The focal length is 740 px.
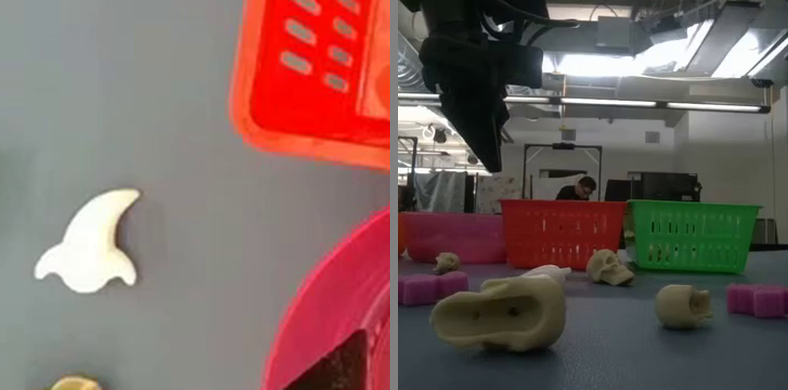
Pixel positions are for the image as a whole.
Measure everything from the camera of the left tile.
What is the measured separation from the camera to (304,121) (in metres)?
0.168

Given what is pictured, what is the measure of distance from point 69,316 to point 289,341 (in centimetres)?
9.0

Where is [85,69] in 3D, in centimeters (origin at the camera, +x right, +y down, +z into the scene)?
(-3.0, -3.7, 23.4)

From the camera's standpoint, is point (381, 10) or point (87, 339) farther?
point (87, 339)

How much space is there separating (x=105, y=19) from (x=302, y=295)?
0.369ft

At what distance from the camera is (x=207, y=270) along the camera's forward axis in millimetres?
219

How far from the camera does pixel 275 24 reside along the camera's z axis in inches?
6.17

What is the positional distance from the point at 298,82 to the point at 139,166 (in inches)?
2.87

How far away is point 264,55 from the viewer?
0.155 m

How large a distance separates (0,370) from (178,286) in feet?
0.207

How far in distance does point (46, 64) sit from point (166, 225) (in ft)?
0.199

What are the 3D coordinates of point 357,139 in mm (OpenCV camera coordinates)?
(34, -12, 154)

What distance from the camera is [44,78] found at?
0.783ft

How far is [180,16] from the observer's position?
22.2 centimetres

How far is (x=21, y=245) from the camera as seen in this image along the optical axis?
24.2cm

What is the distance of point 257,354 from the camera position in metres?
0.213

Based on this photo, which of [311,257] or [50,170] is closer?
[311,257]

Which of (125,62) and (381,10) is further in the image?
(125,62)

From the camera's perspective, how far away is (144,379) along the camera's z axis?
226 millimetres

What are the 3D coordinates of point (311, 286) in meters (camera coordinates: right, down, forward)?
(0.026, 0.020, 0.161)
